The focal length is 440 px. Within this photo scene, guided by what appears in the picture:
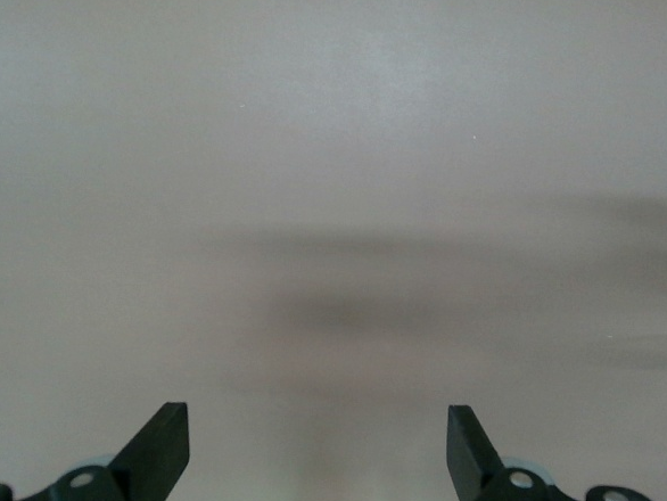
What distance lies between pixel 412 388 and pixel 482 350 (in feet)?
0.344

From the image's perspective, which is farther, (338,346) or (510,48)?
(338,346)

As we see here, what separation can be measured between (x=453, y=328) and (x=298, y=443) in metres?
0.271

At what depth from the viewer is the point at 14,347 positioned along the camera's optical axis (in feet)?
2.047

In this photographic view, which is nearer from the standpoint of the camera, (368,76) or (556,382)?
(368,76)

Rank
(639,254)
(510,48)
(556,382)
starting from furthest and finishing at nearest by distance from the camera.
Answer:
1. (556,382)
2. (639,254)
3. (510,48)

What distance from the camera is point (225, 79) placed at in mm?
517

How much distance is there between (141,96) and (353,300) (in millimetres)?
357

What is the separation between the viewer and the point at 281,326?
581 millimetres

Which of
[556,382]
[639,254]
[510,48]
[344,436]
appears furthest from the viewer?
[344,436]

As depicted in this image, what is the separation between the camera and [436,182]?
522mm

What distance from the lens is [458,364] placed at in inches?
22.49

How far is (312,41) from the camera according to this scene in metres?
0.499

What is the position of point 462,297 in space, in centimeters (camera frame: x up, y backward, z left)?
(-5.9, -55.1, -16.3)

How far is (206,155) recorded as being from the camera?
539 millimetres

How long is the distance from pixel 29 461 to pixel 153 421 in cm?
70.4

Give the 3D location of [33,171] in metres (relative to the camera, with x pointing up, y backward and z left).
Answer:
(0.100, -0.563, 0.378)

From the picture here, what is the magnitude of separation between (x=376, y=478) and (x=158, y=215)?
46.6 cm

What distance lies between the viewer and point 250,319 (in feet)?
1.912

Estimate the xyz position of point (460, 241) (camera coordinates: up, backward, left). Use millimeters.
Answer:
(10, -535, -155)

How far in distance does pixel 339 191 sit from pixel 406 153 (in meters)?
0.092

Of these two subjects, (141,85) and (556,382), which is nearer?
(141,85)

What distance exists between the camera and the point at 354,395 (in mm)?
595
